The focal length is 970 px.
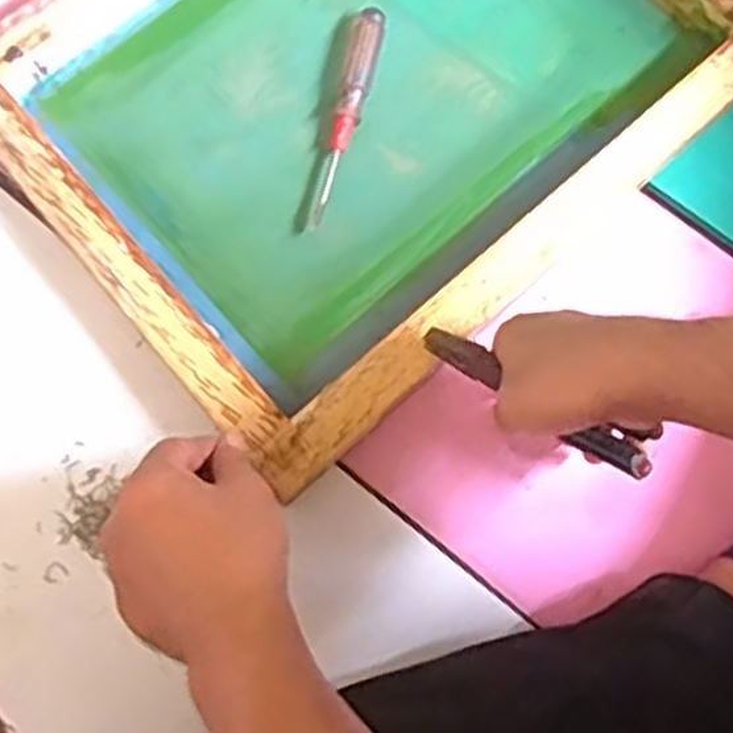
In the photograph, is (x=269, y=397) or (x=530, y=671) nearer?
(x=530, y=671)

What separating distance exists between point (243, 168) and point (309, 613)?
0.290m

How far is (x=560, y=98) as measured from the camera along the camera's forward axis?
2.135ft

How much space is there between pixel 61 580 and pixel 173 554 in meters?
0.177

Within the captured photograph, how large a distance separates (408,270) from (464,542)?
17.6 cm

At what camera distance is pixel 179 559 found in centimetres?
46.4

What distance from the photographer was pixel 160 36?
68.0cm

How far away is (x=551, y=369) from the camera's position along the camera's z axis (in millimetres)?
479

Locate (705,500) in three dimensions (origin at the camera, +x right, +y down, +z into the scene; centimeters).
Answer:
(20.4, 8.0, 58.3)

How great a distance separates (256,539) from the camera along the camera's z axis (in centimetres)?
48.9

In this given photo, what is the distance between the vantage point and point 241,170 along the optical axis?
0.651 meters

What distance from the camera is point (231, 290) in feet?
2.099

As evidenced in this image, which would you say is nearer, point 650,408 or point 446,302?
point 650,408

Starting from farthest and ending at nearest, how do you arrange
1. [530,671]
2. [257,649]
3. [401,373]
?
[401,373], [530,671], [257,649]

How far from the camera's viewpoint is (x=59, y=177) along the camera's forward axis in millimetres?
621

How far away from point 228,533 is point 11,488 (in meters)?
0.209

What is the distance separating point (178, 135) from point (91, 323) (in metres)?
0.140

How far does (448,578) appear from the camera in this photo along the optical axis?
60.0 cm

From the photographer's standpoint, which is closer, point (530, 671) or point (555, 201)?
point (530, 671)

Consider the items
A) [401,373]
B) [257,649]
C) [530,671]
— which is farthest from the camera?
[401,373]

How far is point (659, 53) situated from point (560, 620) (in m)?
0.381

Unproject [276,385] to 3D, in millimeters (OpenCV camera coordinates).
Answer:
(-57, 11, 626)

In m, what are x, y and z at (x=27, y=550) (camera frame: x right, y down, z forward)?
(-0.207, 0.111, 0.615)
